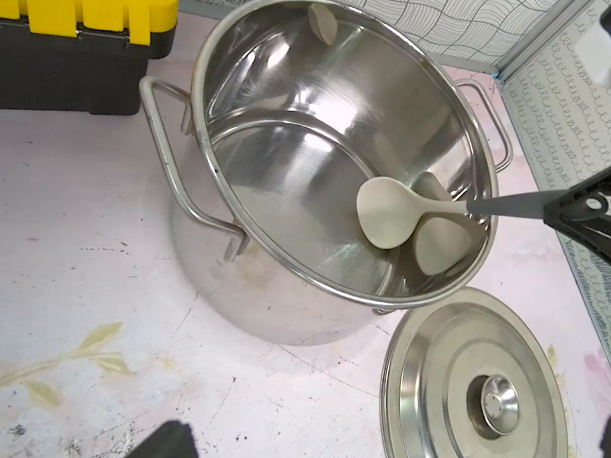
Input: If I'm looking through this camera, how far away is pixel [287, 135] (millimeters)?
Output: 507 millimeters
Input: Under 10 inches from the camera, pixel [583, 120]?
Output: No
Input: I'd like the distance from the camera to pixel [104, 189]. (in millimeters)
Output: 423 millimeters
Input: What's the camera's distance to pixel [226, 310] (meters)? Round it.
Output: 0.40 meters
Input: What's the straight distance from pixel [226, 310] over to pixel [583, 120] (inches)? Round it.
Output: 26 inches
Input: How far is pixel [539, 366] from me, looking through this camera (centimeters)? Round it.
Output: 52 centimeters
